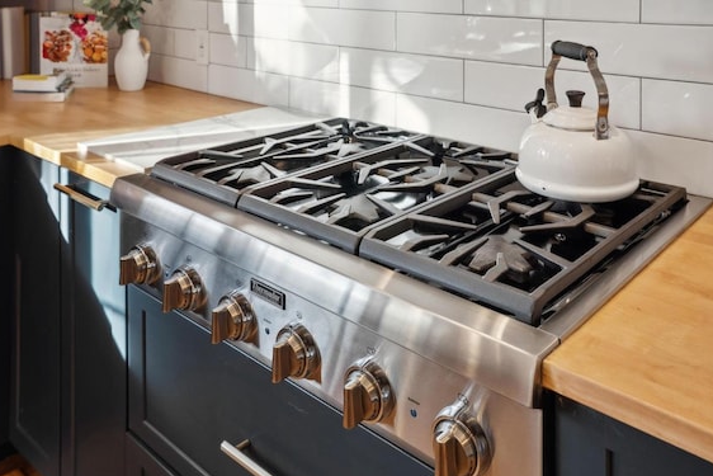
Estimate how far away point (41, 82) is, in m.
2.051
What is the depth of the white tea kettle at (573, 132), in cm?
105.0
